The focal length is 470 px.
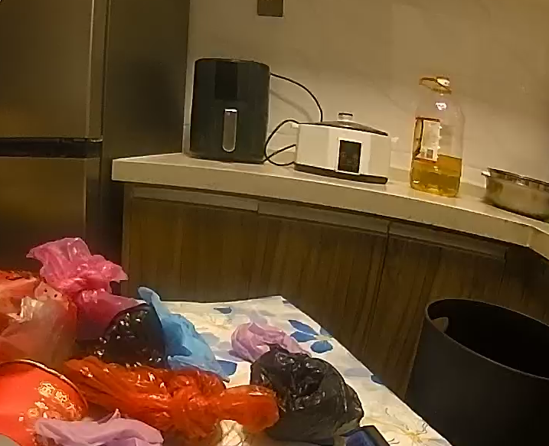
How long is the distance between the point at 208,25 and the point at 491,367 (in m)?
1.444

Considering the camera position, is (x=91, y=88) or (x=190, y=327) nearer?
(x=190, y=327)

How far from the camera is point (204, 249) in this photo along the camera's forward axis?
1.082m

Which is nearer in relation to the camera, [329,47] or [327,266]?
[327,266]

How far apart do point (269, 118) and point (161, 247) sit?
0.672 metres

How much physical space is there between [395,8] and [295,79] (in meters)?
0.446

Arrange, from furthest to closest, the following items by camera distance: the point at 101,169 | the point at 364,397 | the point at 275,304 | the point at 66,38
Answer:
the point at 101,169, the point at 66,38, the point at 275,304, the point at 364,397

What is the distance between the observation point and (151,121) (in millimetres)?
1291

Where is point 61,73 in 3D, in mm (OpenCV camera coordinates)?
(-429, -335, 905)

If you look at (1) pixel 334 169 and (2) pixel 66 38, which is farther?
(1) pixel 334 169

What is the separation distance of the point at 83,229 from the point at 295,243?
470 millimetres

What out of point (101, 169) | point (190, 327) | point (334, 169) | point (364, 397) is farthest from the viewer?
point (334, 169)

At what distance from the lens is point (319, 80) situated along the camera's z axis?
1.532 m

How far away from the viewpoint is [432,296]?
41.20 inches

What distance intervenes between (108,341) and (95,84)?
73.9cm

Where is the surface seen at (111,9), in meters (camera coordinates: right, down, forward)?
(-0.332, -0.498, 0.954)

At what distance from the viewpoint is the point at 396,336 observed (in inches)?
42.11

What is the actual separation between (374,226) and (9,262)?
84.8cm

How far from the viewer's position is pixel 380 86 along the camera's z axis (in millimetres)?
1519

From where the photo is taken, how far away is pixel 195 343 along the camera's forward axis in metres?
0.372

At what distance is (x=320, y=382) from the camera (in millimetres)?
355

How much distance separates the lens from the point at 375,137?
4.117 ft

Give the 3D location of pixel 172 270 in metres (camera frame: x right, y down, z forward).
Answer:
(-0.241, 0.112, 1.100)
